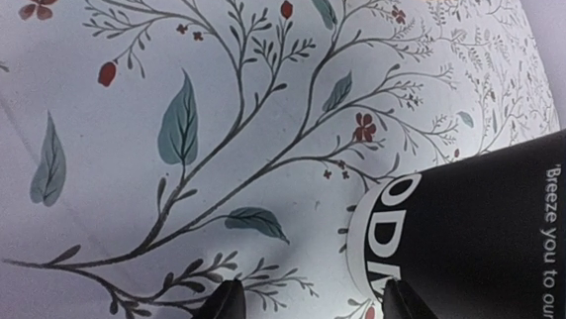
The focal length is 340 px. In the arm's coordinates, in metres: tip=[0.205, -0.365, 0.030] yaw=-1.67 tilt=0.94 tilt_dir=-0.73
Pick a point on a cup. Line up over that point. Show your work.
Cup: pixel (511, 239)
Spot straight below the gripper: (268, 281)
Error right in the picture ≈ 0.032 m
Error up in the picture ≈ 0.015 m
Picture right, in the arm's axes = (cos(yaw), sin(yaw)) = (cos(-1.67), sin(-1.67)) = (-0.099, -0.995)
Picture up, in the arm's axes = (-sin(yaw), cos(yaw)) = (0.995, -0.099)
Move = error right × picture right + error up × picture up = 0.032 × (-0.099, -0.995) + 0.015 × (0.995, -0.099) = (0.012, -0.033) m
Target = tip + move = (0.205, -0.365) + (0.012, -0.033) = (0.217, -0.398) m
Distance to move = √(0.012² + (-0.033)²) = 0.035 m
Lined up already (within 0.02 m)? 0.035 ≥ 0.02, so no
